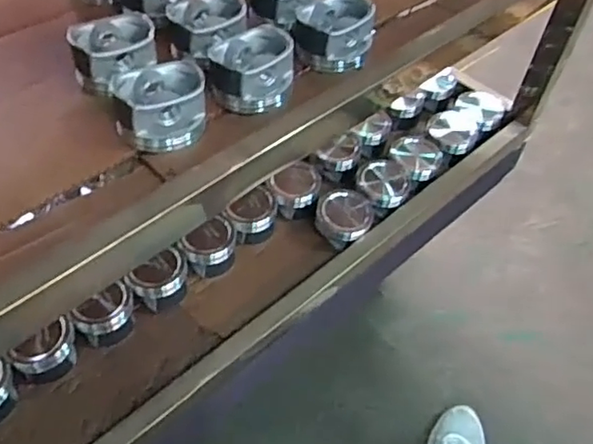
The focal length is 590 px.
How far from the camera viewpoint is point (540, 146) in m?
1.625

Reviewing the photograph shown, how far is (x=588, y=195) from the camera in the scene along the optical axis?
4.966 ft

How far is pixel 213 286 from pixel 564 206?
1103 millimetres

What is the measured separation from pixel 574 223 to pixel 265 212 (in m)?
1.001

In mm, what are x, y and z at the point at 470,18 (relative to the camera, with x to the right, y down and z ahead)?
(174, -204, 590)

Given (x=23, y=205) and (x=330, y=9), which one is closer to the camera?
(x=23, y=205)

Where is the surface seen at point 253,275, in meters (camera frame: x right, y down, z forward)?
(-0.057, 0.069, 0.781)

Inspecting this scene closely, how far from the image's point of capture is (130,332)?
720 millimetres

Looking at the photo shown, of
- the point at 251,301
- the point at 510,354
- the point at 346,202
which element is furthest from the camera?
the point at 510,354

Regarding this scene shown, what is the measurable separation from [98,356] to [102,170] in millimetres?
311

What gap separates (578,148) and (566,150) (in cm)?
2.7

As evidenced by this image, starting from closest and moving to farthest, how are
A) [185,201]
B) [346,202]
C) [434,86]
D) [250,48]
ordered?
[185,201], [250,48], [346,202], [434,86]

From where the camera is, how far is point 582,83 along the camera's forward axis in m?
1.624

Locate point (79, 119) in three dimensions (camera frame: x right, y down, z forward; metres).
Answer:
(-0.190, -0.090, 0.512)

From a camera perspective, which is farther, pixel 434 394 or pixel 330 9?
pixel 434 394

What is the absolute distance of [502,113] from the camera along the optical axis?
95.4cm

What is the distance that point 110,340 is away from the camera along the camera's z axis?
0.708m

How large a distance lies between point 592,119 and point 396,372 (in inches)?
34.63

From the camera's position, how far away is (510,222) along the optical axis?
1568 millimetres

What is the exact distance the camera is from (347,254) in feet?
2.594

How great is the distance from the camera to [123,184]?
466 mm

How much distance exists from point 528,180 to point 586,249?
24.5cm

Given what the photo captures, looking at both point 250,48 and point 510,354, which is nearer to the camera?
point 250,48
